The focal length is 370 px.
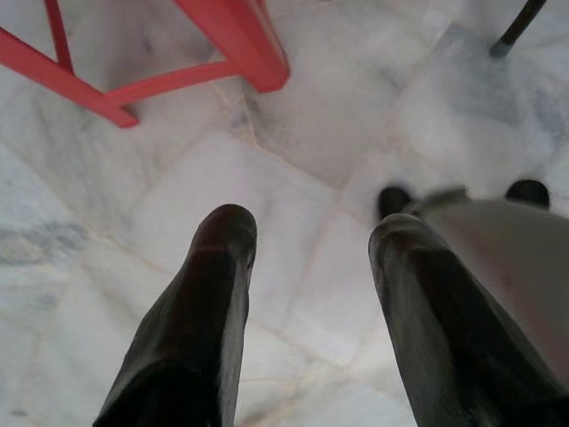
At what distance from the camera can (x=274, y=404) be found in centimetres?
67.9

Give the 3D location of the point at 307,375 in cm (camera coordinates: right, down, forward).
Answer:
(4.3, 29.4, 66.6)

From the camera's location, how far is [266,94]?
2.084 feet

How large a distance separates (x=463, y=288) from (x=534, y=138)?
0.656 m

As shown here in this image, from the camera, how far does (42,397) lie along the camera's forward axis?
766mm

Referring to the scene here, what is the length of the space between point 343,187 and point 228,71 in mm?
264

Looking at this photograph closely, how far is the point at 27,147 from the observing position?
0.703m

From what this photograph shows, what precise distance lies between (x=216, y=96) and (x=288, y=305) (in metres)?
0.392

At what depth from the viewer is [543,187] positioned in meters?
0.581

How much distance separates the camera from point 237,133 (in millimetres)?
647

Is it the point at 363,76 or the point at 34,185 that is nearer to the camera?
the point at 363,76

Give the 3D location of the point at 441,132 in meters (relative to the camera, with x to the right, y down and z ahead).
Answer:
(0.260, -0.134, 0.604)

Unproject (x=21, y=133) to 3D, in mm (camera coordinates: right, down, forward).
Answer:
(-501, -153, 702)

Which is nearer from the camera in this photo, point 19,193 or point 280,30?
point 280,30

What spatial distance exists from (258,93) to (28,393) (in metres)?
0.771

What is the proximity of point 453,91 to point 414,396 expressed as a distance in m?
0.626

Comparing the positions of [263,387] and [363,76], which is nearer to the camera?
[363,76]

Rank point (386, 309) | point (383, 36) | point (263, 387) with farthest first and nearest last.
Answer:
point (263, 387), point (383, 36), point (386, 309)

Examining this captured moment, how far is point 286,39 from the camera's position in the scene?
624 millimetres

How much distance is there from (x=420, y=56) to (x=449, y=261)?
24.49 inches

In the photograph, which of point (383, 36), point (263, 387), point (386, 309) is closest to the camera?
point (386, 309)

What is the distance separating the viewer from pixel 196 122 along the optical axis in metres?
0.654

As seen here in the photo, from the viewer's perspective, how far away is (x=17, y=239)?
0.724m
